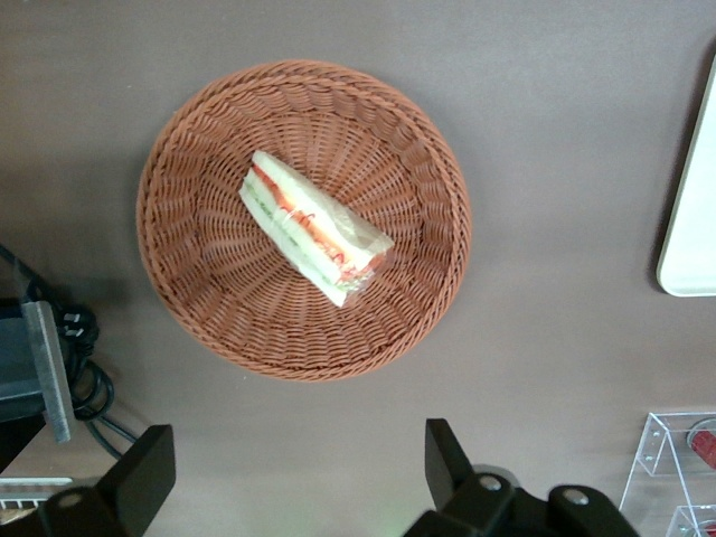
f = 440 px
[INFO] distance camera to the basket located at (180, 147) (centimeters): 36
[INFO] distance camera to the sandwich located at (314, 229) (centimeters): 36
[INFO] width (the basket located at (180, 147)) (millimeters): 293
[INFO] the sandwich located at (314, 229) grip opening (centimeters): 6
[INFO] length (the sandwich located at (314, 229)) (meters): 0.14
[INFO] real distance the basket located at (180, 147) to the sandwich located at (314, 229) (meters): 0.13
